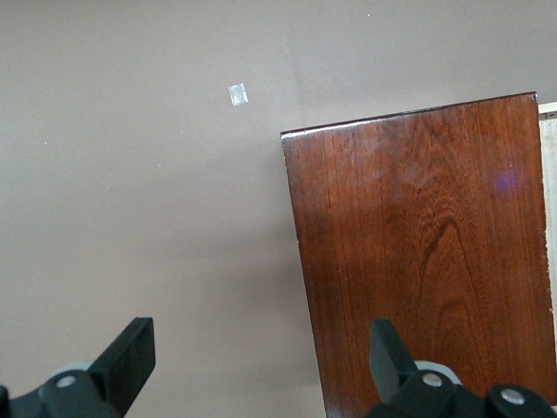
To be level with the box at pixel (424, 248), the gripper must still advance 0.215 m.
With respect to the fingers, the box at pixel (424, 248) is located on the right.
